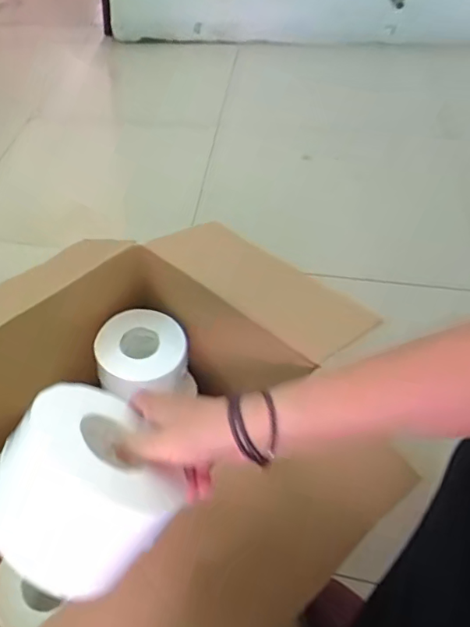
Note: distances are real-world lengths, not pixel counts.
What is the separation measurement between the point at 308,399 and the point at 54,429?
178 millimetres

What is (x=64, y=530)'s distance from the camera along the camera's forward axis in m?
0.343

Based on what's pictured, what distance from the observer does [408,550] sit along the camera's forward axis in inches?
21.24

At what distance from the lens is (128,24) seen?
67.53 inches

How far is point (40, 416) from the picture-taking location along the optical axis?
0.365 m

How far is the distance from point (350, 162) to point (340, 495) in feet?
3.272

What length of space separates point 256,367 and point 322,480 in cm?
17.0

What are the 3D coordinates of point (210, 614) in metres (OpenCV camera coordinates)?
(-0.032, 0.284, 0.495)

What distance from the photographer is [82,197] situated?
57.18 inches

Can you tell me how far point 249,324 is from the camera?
0.660 m

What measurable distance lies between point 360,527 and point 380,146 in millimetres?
1053

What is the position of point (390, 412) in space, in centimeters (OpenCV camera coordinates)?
(8.8, 6.4, 37.0)

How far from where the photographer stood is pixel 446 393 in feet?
1.201

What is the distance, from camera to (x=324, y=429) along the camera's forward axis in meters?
0.375

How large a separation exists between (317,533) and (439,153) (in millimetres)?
1107

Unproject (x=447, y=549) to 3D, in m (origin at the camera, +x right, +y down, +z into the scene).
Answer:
(0.175, 0.213, 0.532)

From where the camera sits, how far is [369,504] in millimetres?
580

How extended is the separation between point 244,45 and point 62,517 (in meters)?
1.763
